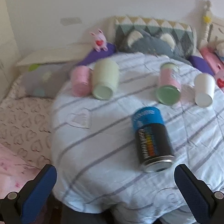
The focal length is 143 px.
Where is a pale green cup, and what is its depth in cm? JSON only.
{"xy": [105, 80], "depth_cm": 34.2}
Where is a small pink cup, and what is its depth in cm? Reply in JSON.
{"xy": [80, 84], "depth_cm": 35.6}
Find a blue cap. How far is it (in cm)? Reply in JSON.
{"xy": [147, 116], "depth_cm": 25.5}
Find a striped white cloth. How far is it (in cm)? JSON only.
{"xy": [94, 148], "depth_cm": 28.4}
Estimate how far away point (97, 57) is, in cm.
87.5
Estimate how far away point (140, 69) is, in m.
0.476
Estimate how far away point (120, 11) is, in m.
1.011
